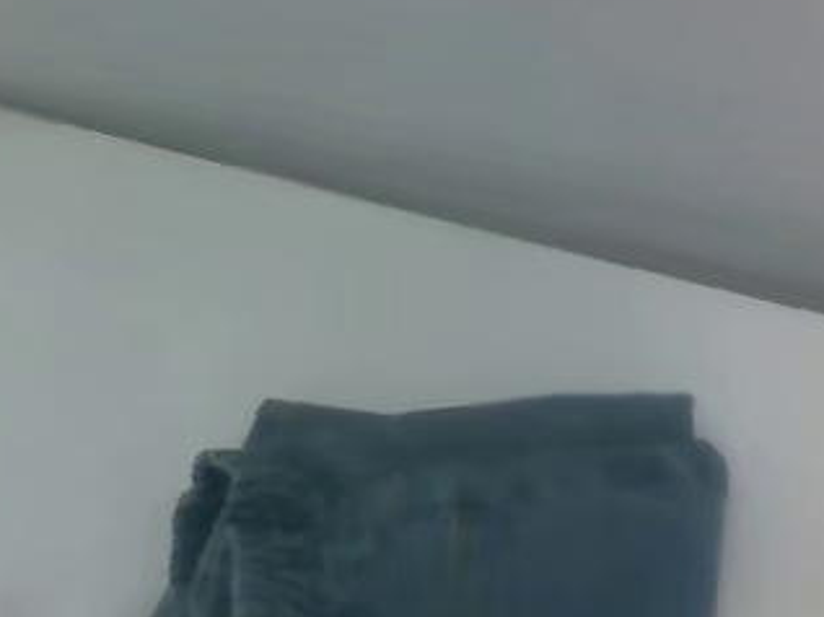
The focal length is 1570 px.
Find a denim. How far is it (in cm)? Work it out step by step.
Location: (488, 574)
Edges: (171, 552), (713, 595)
Apparent size = √((713 − 171)² + (595 − 552)²) = 544 px
Real size ≈ 25.4 cm
Depth = focal length × real size / apparent size = 1570 × 25.4 / 544 = 73.3 cm
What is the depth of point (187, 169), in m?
0.983
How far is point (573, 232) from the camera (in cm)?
94.5
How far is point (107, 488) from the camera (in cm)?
85.0
